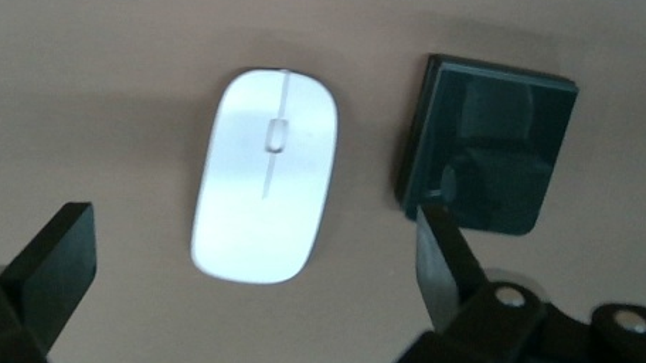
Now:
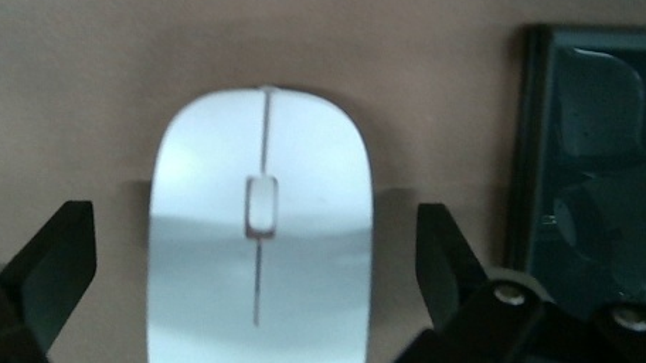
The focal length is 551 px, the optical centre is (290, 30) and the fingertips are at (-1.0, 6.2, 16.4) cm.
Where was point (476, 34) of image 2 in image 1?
[401, 55]
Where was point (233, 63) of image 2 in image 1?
[265, 52]
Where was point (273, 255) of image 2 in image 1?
[279, 163]
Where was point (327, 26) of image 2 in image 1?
[321, 39]
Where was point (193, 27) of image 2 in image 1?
[246, 29]
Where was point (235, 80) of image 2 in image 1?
[266, 62]
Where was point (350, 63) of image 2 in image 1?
[331, 61]
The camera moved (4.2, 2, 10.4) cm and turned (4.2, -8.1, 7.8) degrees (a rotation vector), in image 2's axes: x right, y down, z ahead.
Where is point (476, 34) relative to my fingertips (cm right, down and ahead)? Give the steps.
Same point in image 1: (401, 55)
Lens distortion: small
Without the rotation = (401, 55) rotated by (-4.2, 8.1, -7.8) degrees = (491, 76)
Shift in y = 76 - 34 = 42 px
Pixels from centre = 76 - 30 = 46 px
Depth = (focal length * move down - pixels from centre * move ahead) / shift = (551 * 2 - 46 * 10.4) / 42 = (1102 - 478.4) / 42 = 623.6 / 42 = 14.8 cm
Right of the camera = (x - centre x) * depth / focal length = (476 - 290) * 14.8 / 551 = 5.0 cm
Down from the camera = (y - centre y) * depth / focal length = (34 - 30) * 14.8 / 551 = 0.1 cm
Offset = (right, down, depth) - fingertips = (5.0, 0.1, 14.8) - (-1.0, 6.2, 16.4) = (6.0, -6.1, -1.6) cm
Between the fingers? no
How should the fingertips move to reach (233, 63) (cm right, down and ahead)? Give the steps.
Same point in image 1: (265, 52)
Lens distortion: small
Without the rotation = (265, 52) rotated by (-4.2, 8.1, -7.8) degrees = (349, 91)
Shift in x = 349 - 233 = 116 px
Pixels from centre = 349 - 290 = 59 px
Depth = (focal length * move right - pixels from centre * move ahead) / shift = (551 * 4.2 - 59 * 10.4) / 116 = (2314.2 - 613.6) / 116 = 1700.6 / 116 = 14.7 cm
Right of the camera = (x - centre x) * depth / focal length = (233 - 290) * 14.7 / 551 = -1.5 cm
Down from the camera = (y - centre y) * depth / focal length = (63 - 30) * 14.7 / 551 = 0.9 cm
Offset = (right, down, depth) - fingertips = (-1.5, 0.9, 14.7) - (-1.0, 6.2, 16.4) = (-0.5, -5.3, -1.7) cm
Between the fingers? no
